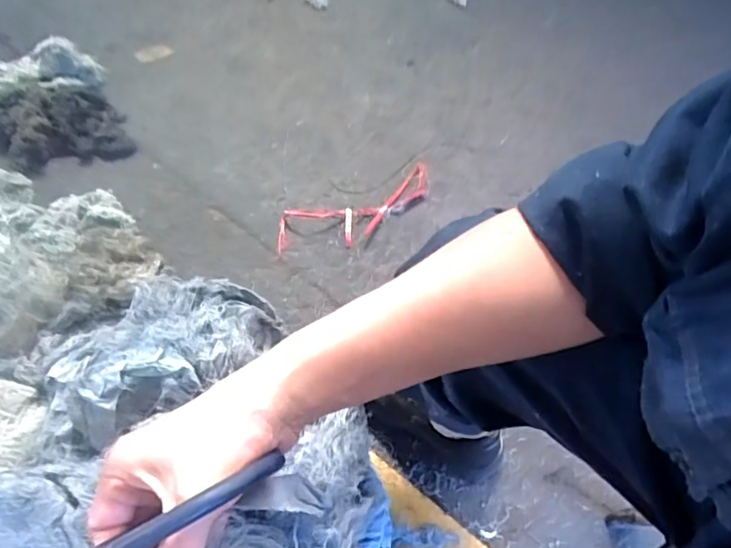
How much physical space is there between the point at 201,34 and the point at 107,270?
0.76 m

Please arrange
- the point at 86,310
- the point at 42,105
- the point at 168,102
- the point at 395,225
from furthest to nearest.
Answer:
the point at 168,102 → the point at 42,105 → the point at 395,225 → the point at 86,310

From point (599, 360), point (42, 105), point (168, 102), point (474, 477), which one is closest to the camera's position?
point (599, 360)

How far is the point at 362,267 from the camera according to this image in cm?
96.4

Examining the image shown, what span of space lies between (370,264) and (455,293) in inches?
26.23

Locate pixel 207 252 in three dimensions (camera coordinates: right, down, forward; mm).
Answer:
(-282, -38, 968)

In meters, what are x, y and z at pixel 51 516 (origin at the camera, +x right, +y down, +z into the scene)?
(-0.306, 0.235, 0.529)

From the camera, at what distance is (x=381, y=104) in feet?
3.97

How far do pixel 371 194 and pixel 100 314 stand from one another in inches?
20.80

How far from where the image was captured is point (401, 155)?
1.11m

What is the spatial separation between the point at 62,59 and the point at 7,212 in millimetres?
535

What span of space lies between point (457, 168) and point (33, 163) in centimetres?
84.0

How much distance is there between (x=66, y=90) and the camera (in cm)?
118.4

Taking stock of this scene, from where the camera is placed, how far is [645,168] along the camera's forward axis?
10.32 inches

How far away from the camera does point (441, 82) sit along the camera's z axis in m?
1.25

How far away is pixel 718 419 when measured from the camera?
0.22 metres

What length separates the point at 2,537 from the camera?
0.53 meters

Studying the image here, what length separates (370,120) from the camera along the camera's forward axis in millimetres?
1186

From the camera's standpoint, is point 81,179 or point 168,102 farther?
point 168,102

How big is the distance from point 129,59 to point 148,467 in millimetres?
1317

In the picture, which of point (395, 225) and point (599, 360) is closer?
point (599, 360)

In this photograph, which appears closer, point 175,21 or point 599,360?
point 599,360

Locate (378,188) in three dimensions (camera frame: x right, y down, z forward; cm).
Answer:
(2.5, -17.0, 107.6)
